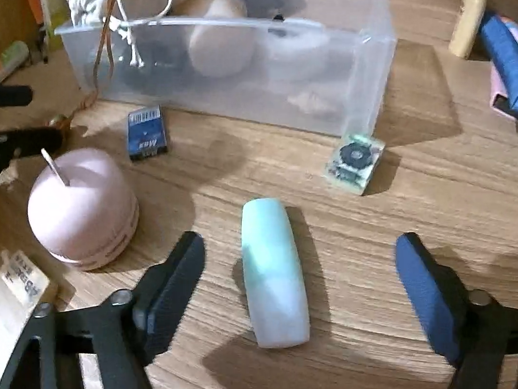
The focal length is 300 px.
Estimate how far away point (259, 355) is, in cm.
10.5
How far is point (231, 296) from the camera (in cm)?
12.3
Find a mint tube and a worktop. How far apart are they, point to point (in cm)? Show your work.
Mint tube: at (273, 277), depth ≈ 11.7 cm
Worktop: at (447, 207), depth ≈ 16.2 cm
Gap in the image plane ≈ 10.1 cm
Depth gap = 16.2 − 11.7 = 4.5 cm
Straight-line distance = √(gap in the image plane² + depth gap²) = √(10.1² + 4.5²) = 11.1 cm
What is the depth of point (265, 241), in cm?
12.9
